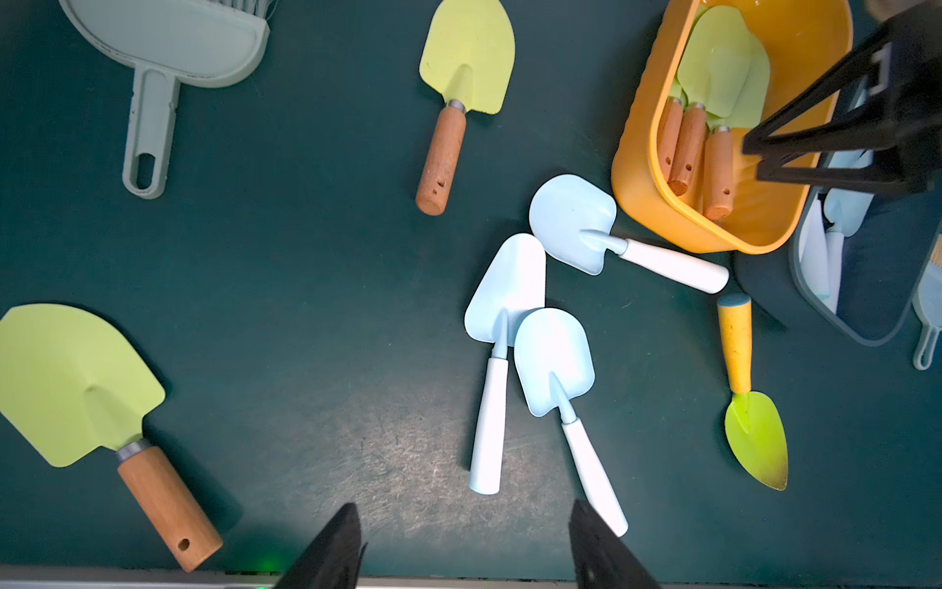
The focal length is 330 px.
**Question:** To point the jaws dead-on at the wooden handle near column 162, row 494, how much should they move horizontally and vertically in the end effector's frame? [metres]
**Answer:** 0.196 metres to the left, then 0.106 metres down

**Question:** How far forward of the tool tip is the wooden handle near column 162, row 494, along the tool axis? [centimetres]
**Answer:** roughly 7.7 centimetres

